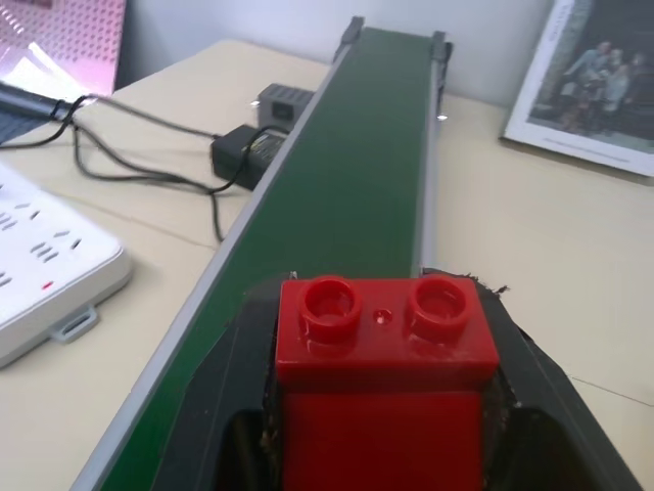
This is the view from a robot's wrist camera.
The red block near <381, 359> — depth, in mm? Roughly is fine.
63 millimetres

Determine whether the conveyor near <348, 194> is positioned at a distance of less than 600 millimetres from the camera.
Yes

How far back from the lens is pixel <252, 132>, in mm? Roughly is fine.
361 millimetres

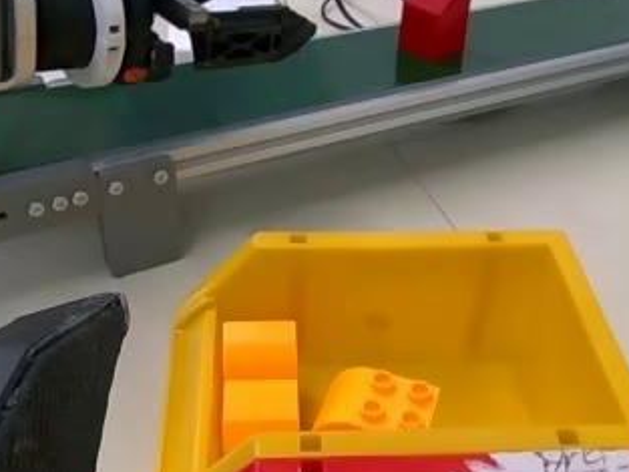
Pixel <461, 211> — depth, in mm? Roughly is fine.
509 millimetres

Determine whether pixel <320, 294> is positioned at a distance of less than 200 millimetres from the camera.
No

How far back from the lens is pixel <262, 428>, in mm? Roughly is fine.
313 millimetres

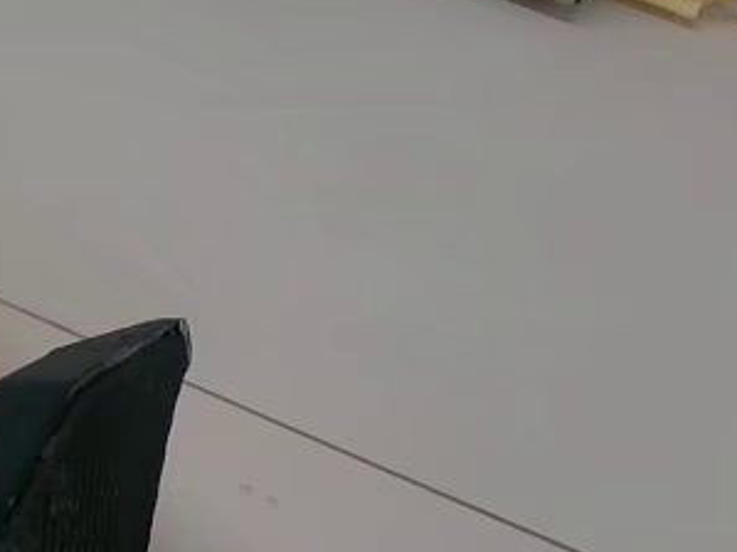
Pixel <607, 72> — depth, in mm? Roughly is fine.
471 millimetres

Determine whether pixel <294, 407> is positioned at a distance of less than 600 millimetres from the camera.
Yes

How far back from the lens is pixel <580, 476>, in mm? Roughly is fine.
278 millimetres

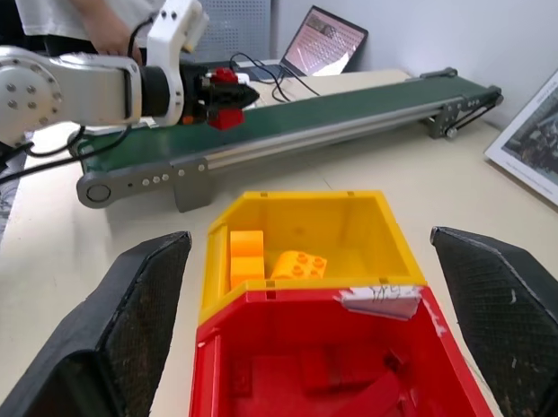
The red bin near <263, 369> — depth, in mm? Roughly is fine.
277 millimetres

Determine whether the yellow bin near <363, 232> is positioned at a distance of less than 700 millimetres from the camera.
Yes

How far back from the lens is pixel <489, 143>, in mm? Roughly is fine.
644 millimetres

